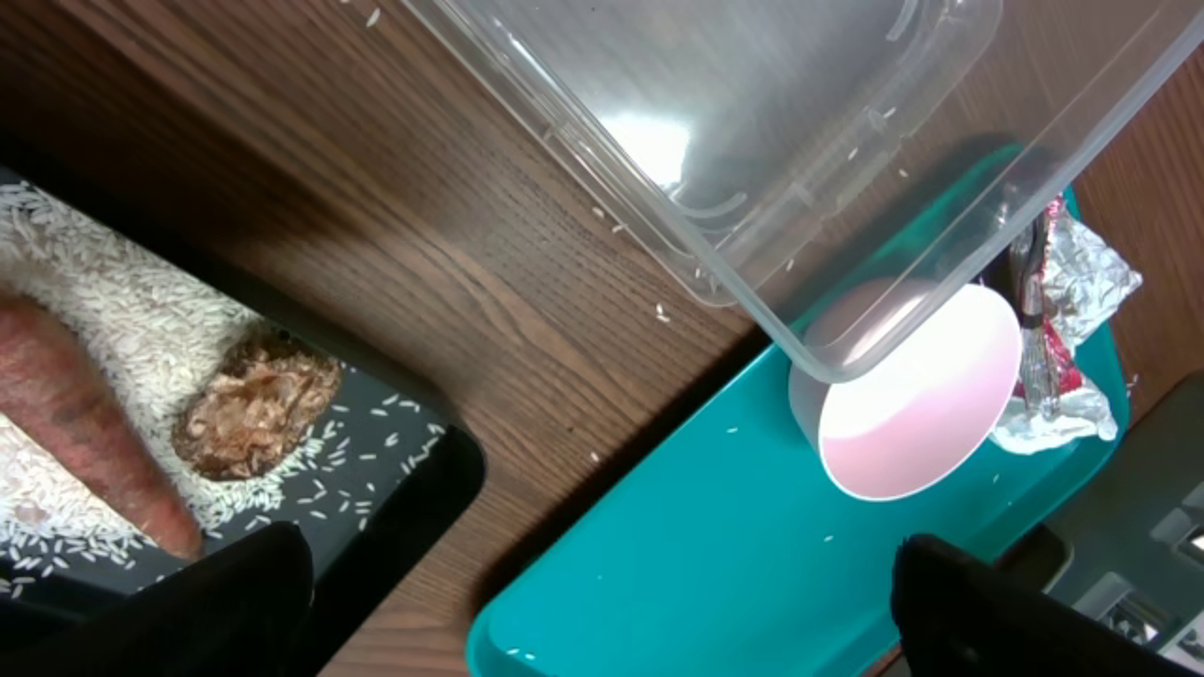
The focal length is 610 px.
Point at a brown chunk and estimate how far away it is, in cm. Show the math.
Position in the image: (273, 386)
Edge pixels: (214, 378), (299, 440)
Size in the image = √((299 − 214)² + (440 − 378)²) = 105 px
Actual size ≈ 3.6 cm
Distance = focal length × actual size ÷ size in the image = 610 × 3.6 ÷ 105 = 20.9 cm
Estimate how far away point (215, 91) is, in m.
0.197
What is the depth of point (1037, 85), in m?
0.304
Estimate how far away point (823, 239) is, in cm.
30.1
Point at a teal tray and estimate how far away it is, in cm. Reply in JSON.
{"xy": [717, 574], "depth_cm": 37.6}
